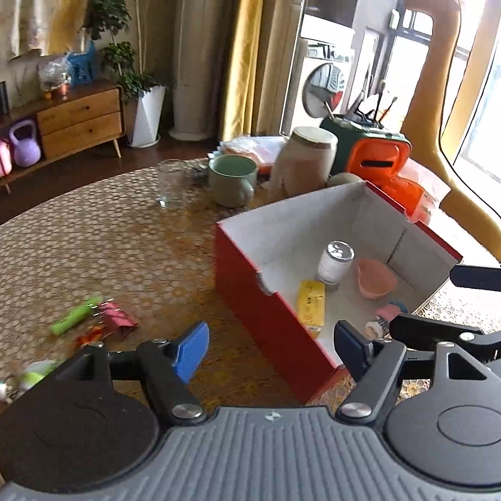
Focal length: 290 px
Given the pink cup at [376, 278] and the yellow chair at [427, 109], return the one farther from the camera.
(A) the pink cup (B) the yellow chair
B
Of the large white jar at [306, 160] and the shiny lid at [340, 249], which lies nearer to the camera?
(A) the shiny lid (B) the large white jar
A
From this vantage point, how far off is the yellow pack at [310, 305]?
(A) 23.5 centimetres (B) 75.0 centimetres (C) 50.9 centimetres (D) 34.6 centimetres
D
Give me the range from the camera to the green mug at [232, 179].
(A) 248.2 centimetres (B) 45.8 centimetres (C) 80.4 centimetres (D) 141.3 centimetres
B
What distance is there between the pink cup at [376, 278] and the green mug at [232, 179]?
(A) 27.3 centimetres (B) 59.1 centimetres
A
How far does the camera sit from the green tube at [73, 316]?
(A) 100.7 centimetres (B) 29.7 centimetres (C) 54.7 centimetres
B
